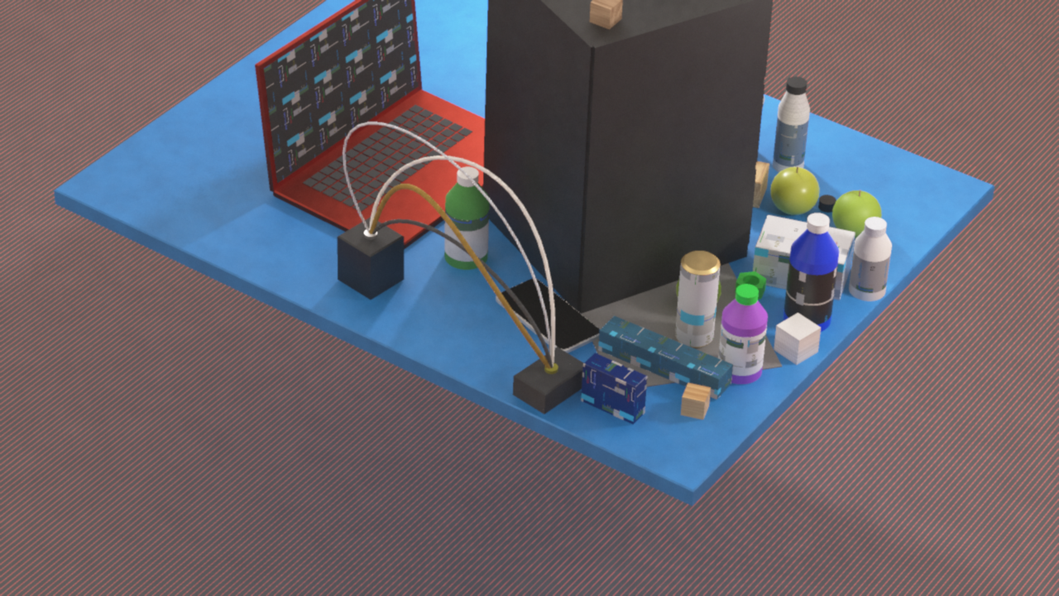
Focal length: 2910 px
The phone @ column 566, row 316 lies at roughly 13.2 feet from the camera.
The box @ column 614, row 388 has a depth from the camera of 12.7 feet.
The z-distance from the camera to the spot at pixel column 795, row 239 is 13.5 feet.
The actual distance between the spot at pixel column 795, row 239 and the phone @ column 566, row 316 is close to 1.1 feet.
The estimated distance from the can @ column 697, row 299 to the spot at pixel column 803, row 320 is 0.5 feet.
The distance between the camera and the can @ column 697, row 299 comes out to 13.0 feet.
